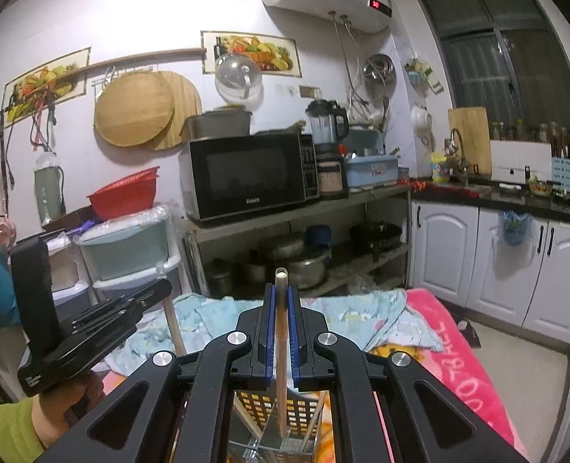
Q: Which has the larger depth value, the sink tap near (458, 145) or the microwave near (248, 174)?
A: That's the sink tap.
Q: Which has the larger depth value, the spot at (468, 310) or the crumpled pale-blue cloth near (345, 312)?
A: That's the spot at (468, 310).
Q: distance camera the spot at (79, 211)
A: 59.2 centimetres from the camera.
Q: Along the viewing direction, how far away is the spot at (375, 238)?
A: Close to 124.5 centimetres.
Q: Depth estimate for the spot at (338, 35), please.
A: Somewhere near 125.4 centimetres.
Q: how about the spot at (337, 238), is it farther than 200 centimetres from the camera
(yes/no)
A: No.
